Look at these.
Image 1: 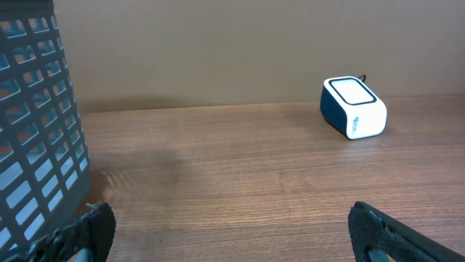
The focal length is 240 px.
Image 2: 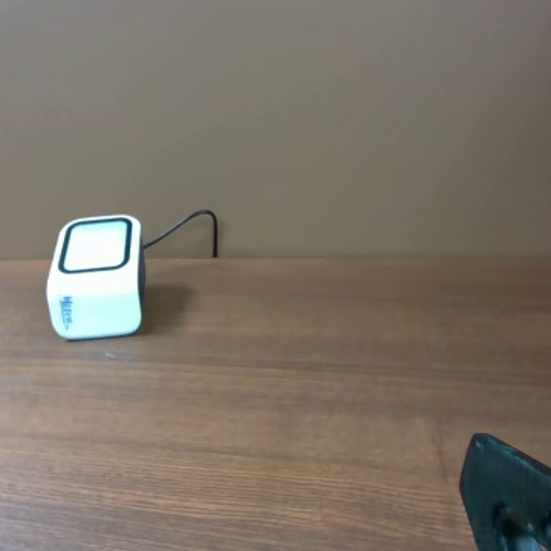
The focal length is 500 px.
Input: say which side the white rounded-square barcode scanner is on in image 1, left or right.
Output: Right
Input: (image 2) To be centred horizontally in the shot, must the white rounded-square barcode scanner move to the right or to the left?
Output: Right
